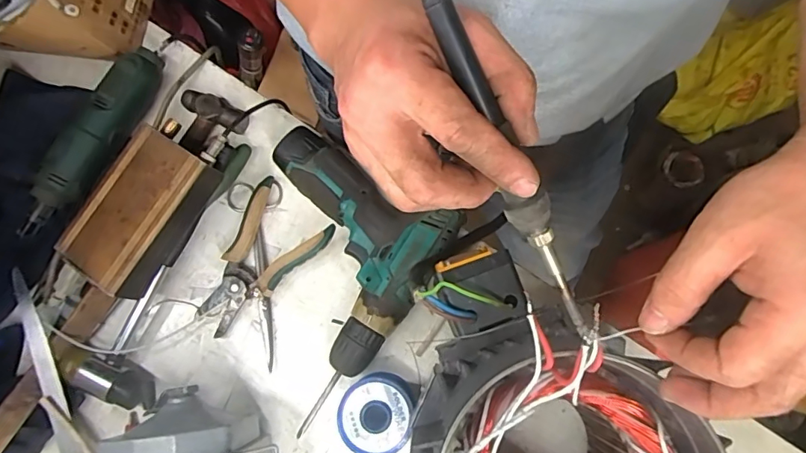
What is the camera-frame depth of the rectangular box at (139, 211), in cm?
47.4
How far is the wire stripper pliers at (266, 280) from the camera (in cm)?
49.8
